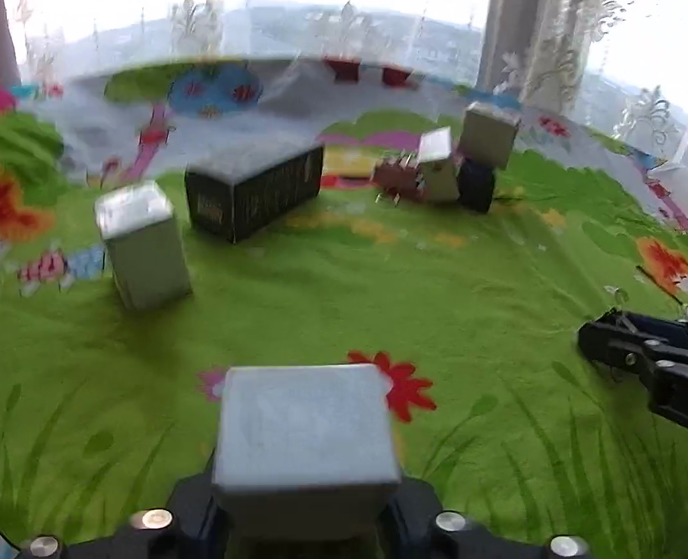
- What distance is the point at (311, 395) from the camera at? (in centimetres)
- Approx. 9 cm
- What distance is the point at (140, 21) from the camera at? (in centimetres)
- Approx. 35 cm
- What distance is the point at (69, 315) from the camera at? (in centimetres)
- Approx. 16 cm
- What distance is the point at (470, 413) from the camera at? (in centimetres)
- Approx. 14 cm
